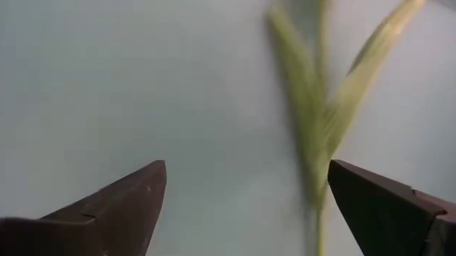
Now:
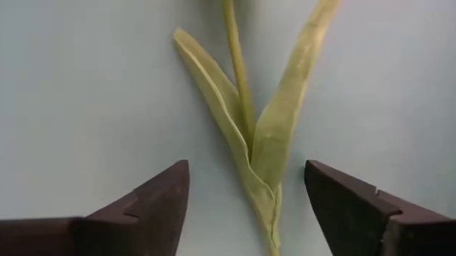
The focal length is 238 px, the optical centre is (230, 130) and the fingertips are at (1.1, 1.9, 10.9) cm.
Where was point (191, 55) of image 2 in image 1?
[282, 31]
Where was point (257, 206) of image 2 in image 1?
[312, 170]
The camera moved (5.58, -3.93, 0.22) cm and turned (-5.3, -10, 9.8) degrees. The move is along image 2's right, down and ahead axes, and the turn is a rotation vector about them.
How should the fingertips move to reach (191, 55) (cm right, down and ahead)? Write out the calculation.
Match in image 1: (282, 31)
Lens distortion: small
Without the rotation = (282, 31) rotated by (5.3, 10, -9.8) degrees = (309, -14)
Disparity in x = 309 - 191 = 118 px
Pixels from centre = 309 - 230 = 79 px
Depth = (focal length · move right - pixels from centre · move ahead) / disparity = (238 · 5.58 - 79 · 0.22) / 118 = (1328.04 - 17.38) / 118 = 1310.66 / 118 = 11.1 cm
Right of the camera = (x - centre x) · depth / focal length = (191 - 230) · 11.1 / 238 = -1.8 cm
Down from the camera = (y - centre y) · depth / focal length = (55 - 130) · 11.1 / 238 = -3.5 cm
Offset = (right, down, depth) - fingertips = (-1.8, -3.5, 11.1) - (1.1, 1.9, 10.9) = (-2.9, -5.4, 0.2) cm
Between the fingers? no
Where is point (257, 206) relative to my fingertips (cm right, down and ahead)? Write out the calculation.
Match in image 1: (312, 170)
Lens distortion: small
Without the rotation = (312, 170) rotated by (5.3, 10, -9.8) degrees = (365, 131)
Disparity in x = 365 - 257 = 108 px
Pixels from centre = 365 - 230 = 135 px
Depth = (focal length · move right - pixels from centre · move ahead) / disparity = (238 · 5.58 - 135 · 0.22) / 108 = (1328.04 - 29.7) / 108 = 1298.34 / 108 = 12.0 cm
Right of the camera = (x - centre x) · depth / focal length = (257 - 230) · 12.0 / 238 = 1.4 cm
Down from the camera = (y - centre y) · depth / focal length = (206 - 130) · 12.0 / 238 = 3.8 cm
Offset = (right, down, depth) - fingertips = (1.4, 3.8, 12.0) - (1.1, 1.9, 10.9) = (0.3, 1.9, 1.1) cm
Between the fingers? no
